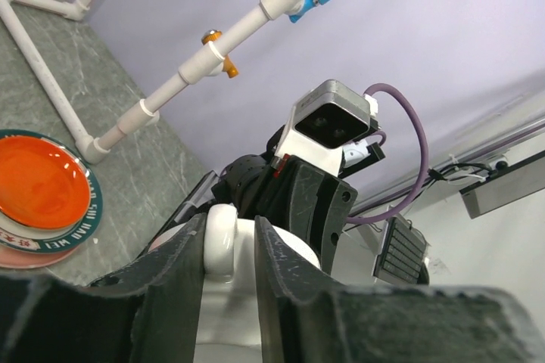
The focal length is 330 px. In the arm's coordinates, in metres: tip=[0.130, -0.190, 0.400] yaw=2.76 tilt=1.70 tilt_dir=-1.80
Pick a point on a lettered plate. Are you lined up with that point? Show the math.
Lettered plate: pixel (29, 240)
Going straight down, the gripper lands at: (227, 224)
Error right in the image ≈ -0.015 m
Error up in the image ≈ 0.180 m, after correcting for the viewing angle (in raw pixels, the point is below the landing spot)
Image right, in the arm's axes = (cos(yaw), sin(yaw)) = (cos(2.76), sin(2.76)) = (-0.928, 0.372)
Image up, in the arm's axes = (-sin(yaw), cos(yaw)) = (-0.372, -0.928)
Move = error right × image right + error up × image up = -0.015 × (-0.928, 0.372) + 0.180 × (-0.372, -0.928) = (-0.053, -0.173) m
Target = tip + move = (0.130, -0.190) + (-0.053, -0.173) = (0.077, -0.363) m
Length of the move = √((-0.053)² + (-0.173)²) = 0.181 m
Lined up (within 0.02 m)? 0.181 ≥ 0.02, so no
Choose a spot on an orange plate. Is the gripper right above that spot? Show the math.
Orange plate: pixel (32, 177)
Going straight down, the gripper lands at: (227, 224)
Error right in the image ≈ -0.062 m
Error up in the image ≈ 0.261 m
Image right, in the arm's axes = (cos(yaw), sin(yaw)) = (cos(2.76), sin(2.76)) = (-0.928, 0.372)
Image up, in the arm's axes = (-sin(yaw), cos(yaw)) = (-0.372, -0.928)
Move = error right × image right + error up × image up = -0.062 × (-0.928, 0.372) + 0.261 × (-0.372, -0.928) = (-0.040, -0.265) m
Target = tip + move = (0.130, -0.190) + (-0.040, -0.265) = (0.090, -0.455) m
Length of the move = √((-0.040)² + (-0.265)²) = 0.268 m
Lined up (within 0.02 m)? 0.268 ≥ 0.02, so no
